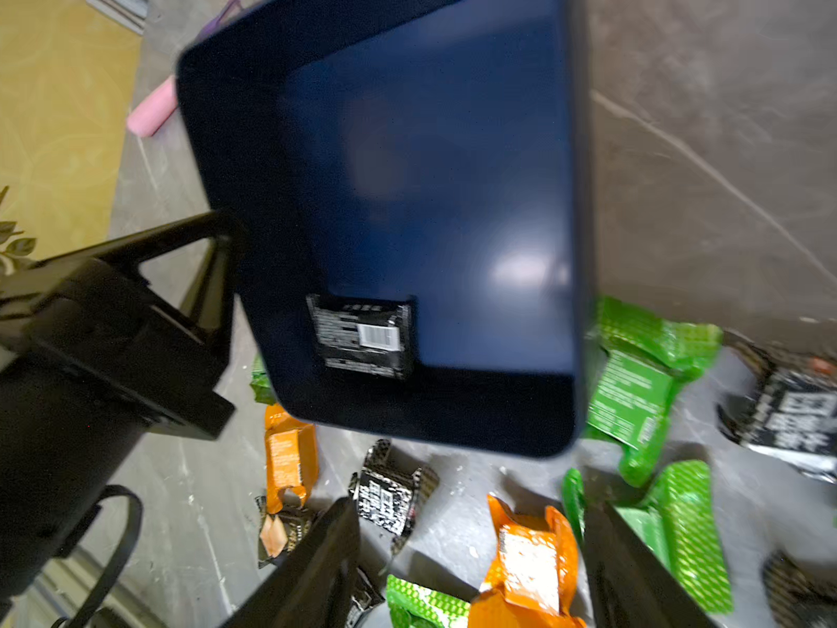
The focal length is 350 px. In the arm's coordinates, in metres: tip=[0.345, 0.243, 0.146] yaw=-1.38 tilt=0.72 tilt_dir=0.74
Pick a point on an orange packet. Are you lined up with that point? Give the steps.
Orange packet: pixel (292, 446)
Where the gripper would land if lowered straight down: (530, 454)
Offset right in the picture ≈ -0.205 m
Offset up in the picture ≈ -0.024 m, ignoring height (the point only appears above the landing spot because of the viewpoint)
Picture right, in the arm's axes = (cos(yaw), sin(yaw)) = (cos(-1.38), sin(-1.38)) = (0.190, -0.982)
Picture up, in the arm's axes = (-sin(yaw), cos(yaw)) = (0.982, 0.190)
Move = offset right × picture right + offset up × picture up = -0.205 × (0.190, -0.982) + (-0.024) × (0.982, 0.190) = (-0.063, 0.197) m
Goal = tip + move = (0.345, 0.243) + (-0.063, 0.197) = (0.282, 0.440) m
Distance to move = √((-0.063)² + 0.197²) = 0.207 m
Lined up (within 0.02 m)? 0.207 ≥ 0.02, so no
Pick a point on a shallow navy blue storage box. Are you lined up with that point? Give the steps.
Shallow navy blue storage box: pixel (386, 127)
Where the gripper would land if lowered straight down: (530, 454)
Offset right in the picture ≈ -0.077 m
Offset up in the picture ≈ 0.164 m
Picture right, in the arm's axes = (cos(yaw), sin(yaw)) = (cos(-1.38), sin(-1.38)) = (0.190, -0.982)
Picture up, in the arm's axes = (-sin(yaw), cos(yaw)) = (0.982, 0.190)
Move = offset right × picture right + offset up × picture up = -0.077 × (0.190, -0.982) + 0.164 × (0.982, 0.190) = (0.146, 0.107) m
Goal = tip + move = (0.345, 0.243) + (0.146, 0.107) = (0.491, 0.350) m
Distance to move = √(0.146² + 0.107²) = 0.181 m
Lined up (within 0.02 m)? 0.181 ≥ 0.02, so no
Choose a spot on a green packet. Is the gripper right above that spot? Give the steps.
Green packet: pixel (671, 522)
Where the gripper would land if lowered straight down: (530, 454)
Offset right in the picture ≈ 0.060 m
Offset up in the picture ≈ -0.037 m
Picture right, in the arm's axes = (cos(yaw), sin(yaw)) = (cos(-1.38), sin(-1.38)) = (0.190, -0.982)
Picture up, in the arm's axes = (-sin(yaw), cos(yaw)) = (0.982, 0.190)
Move = offset right × picture right + offset up × picture up = 0.060 × (0.190, -0.982) + (-0.037) × (0.982, 0.190) = (-0.025, -0.066) m
Goal = tip + move = (0.345, 0.243) + (-0.025, -0.066) = (0.320, 0.177) m
Distance to move = √((-0.025)² + (-0.066)²) = 0.071 m
Lined up (within 0.02 m)? 0.071 ≥ 0.02, so no
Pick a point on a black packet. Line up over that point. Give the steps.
Black packet: pixel (361, 328)
Where the gripper would land if lowered straight down: (530, 454)
Offset right in the picture ≈ -0.121 m
Offset up in the picture ≈ 0.061 m
Picture right, in the arm's axes = (cos(yaw), sin(yaw)) = (cos(-1.38), sin(-1.38)) = (0.190, -0.982)
Picture up, in the arm's axes = (-sin(yaw), cos(yaw)) = (0.982, 0.190)
Move = offset right × picture right + offset up × picture up = -0.121 × (0.190, -0.982) + 0.061 × (0.982, 0.190) = (0.037, 0.130) m
Goal = tip + move = (0.345, 0.243) + (0.037, 0.130) = (0.382, 0.373) m
Distance to move = √(0.037² + 0.130²) = 0.135 m
Lined up before the move (within 0.02 m)? 0.135 ≥ 0.02, so no
